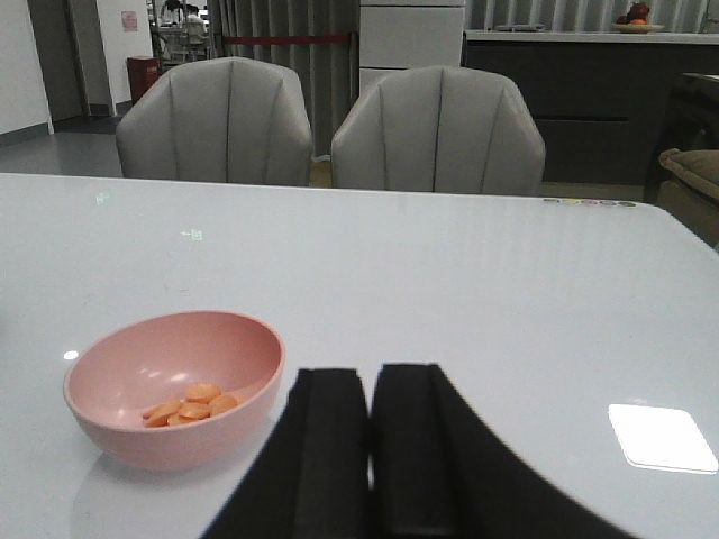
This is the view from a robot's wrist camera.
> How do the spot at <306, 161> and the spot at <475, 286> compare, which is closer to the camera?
the spot at <475, 286>
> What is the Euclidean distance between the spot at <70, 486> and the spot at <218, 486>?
90 millimetres
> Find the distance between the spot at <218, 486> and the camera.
344 millimetres
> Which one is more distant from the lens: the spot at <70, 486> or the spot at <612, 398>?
the spot at <612, 398>
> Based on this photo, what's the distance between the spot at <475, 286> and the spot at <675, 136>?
1622 millimetres
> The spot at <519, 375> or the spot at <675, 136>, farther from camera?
the spot at <675, 136>
